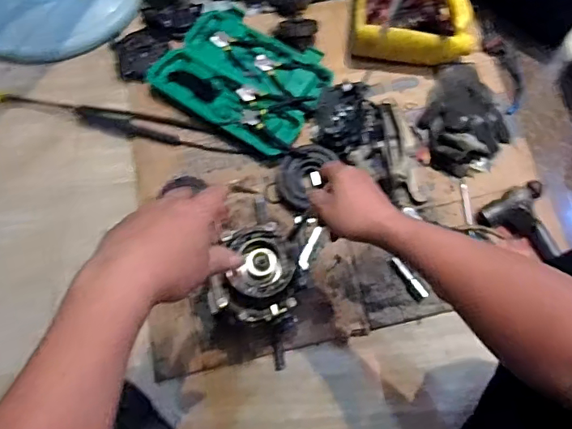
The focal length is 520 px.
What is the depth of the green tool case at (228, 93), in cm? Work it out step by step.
Endpoints: (160, 56), (299, 137)
True size ~ 29.7 cm
Size in pixels = sqrt((299 - 160)**2 + (137 - 56)**2) = 161 px
Depth = focal length * true size / size in pixels = 520 * 29.7 / 161 = 95.9 cm
